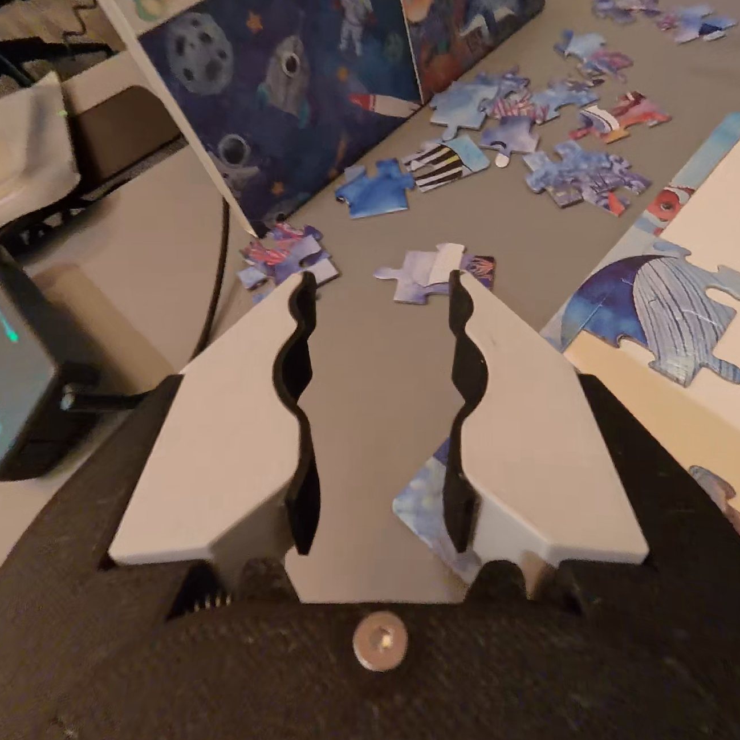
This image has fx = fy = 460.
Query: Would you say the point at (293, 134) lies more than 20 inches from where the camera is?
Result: no
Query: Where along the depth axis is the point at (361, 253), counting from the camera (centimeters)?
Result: 25.0 centimeters
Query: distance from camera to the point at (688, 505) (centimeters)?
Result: 7.0 centimeters
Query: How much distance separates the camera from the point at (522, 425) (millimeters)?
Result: 83 millimeters
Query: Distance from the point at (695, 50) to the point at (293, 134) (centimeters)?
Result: 27.8 centimeters
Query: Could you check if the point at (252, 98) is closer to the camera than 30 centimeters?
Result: yes
